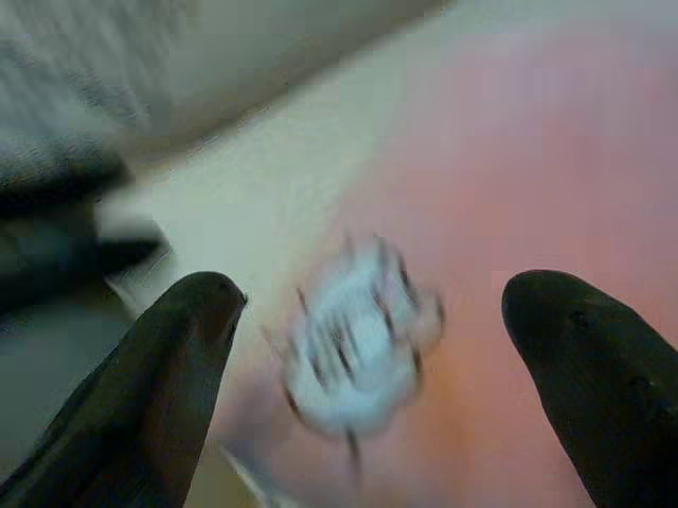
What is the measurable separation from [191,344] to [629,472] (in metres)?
0.073

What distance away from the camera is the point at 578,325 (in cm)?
7.5

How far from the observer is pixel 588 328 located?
72 millimetres

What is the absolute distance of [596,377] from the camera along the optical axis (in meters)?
0.070

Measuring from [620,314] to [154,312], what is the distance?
0.082 metres

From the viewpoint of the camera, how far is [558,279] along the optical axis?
8.8 cm

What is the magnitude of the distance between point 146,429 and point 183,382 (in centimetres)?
1.2

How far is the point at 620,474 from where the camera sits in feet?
0.222

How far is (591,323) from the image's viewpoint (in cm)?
7.2

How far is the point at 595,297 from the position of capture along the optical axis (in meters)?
0.078

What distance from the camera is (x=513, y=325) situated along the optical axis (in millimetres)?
98

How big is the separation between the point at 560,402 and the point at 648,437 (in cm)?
2.2

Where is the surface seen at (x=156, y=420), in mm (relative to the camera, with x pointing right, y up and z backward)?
(-26, -25, -62)

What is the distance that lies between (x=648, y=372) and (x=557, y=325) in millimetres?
20

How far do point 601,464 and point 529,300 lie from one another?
32 millimetres

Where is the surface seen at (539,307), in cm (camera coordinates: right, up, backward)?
(4.1, -1.2, -8.8)

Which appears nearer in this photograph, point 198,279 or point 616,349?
point 616,349

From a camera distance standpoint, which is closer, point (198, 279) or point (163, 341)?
point (163, 341)

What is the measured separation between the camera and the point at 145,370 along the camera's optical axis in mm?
64

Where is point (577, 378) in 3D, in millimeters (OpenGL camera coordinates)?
(42, -23, -75)
